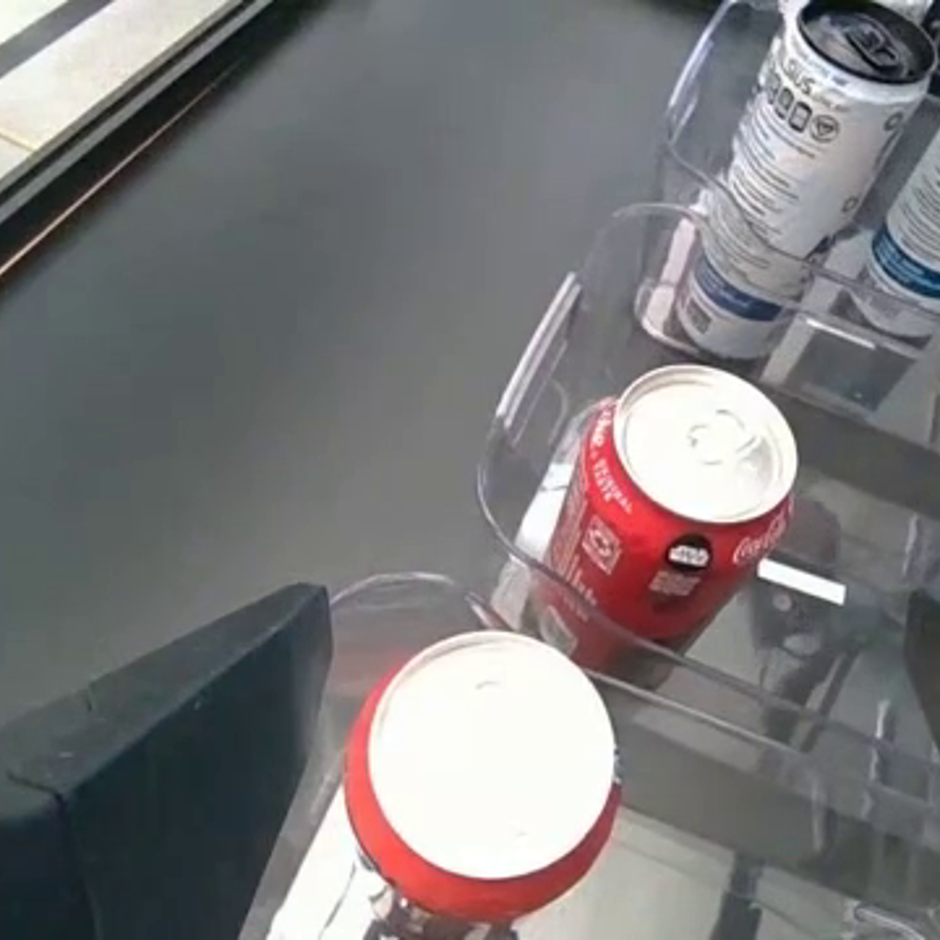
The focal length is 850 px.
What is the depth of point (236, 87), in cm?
49.4
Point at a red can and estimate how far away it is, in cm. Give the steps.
Position in the image: (484, 779)
Endpoints: (345, 778), (617, 778)
Apparent span = 617 - 345 = 272 px
Physical span ≈ 6.0 cm
Distance = focal length · physical span / apparent span = 850 · 6.0 / 272 = 18.8 cm
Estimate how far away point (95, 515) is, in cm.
33.9
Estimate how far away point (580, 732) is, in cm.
19.3
